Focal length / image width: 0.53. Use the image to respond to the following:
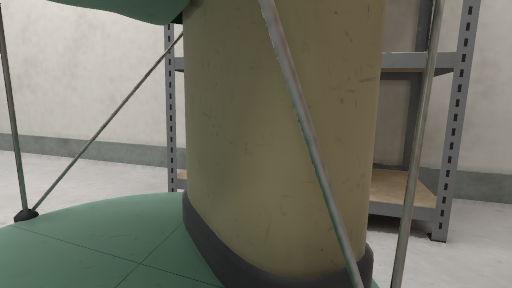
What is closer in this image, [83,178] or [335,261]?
[335,261]

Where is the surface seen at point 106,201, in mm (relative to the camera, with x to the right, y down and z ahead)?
(-242, 93, 450)

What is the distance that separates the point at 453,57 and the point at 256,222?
2.523 feet

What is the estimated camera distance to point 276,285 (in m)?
0.21

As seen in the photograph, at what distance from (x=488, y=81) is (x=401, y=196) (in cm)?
64.5

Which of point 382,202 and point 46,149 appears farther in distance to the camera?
point 46,149

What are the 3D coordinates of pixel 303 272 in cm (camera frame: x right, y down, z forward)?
(3.6, 9.8, 21.2)

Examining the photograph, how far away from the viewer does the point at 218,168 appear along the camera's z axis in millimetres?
260

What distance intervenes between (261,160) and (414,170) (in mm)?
108

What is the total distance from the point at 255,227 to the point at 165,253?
0.14m

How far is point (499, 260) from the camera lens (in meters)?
0.71

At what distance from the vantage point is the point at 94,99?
64.41 inches

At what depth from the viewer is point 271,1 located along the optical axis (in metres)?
0.10

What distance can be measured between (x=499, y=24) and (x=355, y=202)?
4.198 feet

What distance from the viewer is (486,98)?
109.5 cm

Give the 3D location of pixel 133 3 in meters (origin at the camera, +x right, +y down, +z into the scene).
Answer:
(-0.120, -0.138, 0.274)

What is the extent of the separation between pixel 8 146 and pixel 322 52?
241.4 centimetres

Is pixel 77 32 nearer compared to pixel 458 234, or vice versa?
pixel 458 234

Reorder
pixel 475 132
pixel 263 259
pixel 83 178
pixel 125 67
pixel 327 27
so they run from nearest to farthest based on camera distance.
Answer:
pixel 327 27 < pixel 263 259 < pixel 475 132 < pixel 83 178 < pixel 125 67

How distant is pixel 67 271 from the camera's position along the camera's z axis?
27.0 cm

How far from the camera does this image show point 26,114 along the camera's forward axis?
5.933 ft

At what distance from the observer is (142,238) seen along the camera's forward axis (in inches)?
13.20

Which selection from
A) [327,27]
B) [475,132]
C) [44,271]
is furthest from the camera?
[475,132]
